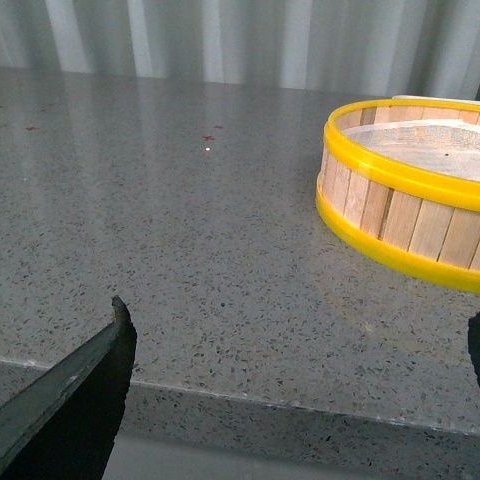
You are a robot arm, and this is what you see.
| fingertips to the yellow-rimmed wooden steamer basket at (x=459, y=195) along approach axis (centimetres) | 12.0 |
